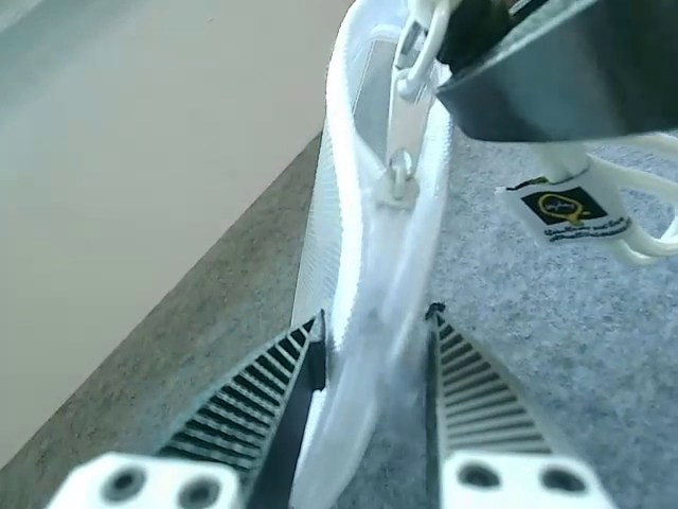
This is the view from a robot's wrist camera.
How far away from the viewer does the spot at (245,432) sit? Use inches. 3.4 inches.
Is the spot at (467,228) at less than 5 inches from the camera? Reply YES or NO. NO.
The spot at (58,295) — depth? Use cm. 42.6 centimetres.
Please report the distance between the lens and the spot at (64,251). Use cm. 42.0 centimetres.
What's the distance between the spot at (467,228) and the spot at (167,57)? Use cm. 30.9 centimetres.
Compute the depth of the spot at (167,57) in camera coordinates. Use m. 0.434 metres.
